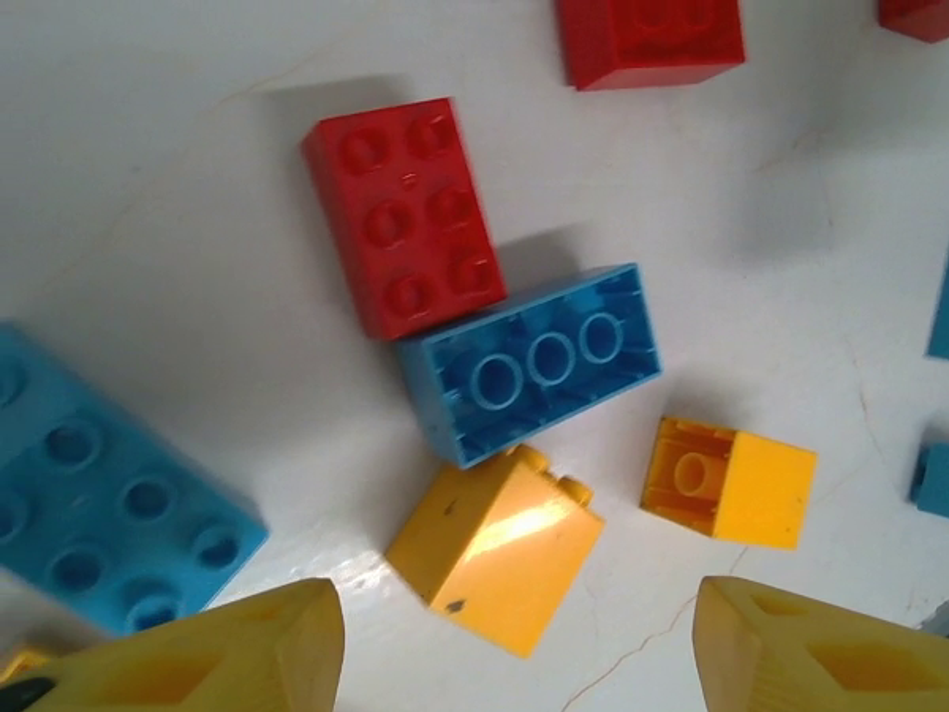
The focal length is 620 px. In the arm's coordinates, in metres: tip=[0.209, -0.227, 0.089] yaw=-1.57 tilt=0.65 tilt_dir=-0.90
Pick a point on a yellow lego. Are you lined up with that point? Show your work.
Yellow lego: at (495, 546)
Where the gripper would land if lowered vertically: (369, 503)
Gap right in the image ~ 0.020 m
Gap up in the image ~ -0.006 m
Image right, in the arm's axes = (cos(yaw), sin(yaw)) = (cos(-1.57), sin(-1.57)) = (0.001, -1.000)
Image up, in the arm's axes = (-sin(yaw), cos(yaw)) = (1.000, 0.001)
Move = gap right * image right + gap up * image up = 0.020 * (0.001, -1.000) + (-0.006) * (1.000, 0.001) = (-0.006, -0.020) m
Target = tip + move = (0.209, -0.227) + (-0.006, -0.020) = (0.203, -0.247) m
Length of the move = sqrt((-0.006)**2 + (-0.020)**2) = 0.021 m
Lined up (within 0.02 m)? 0.021 >= 0.02, so no
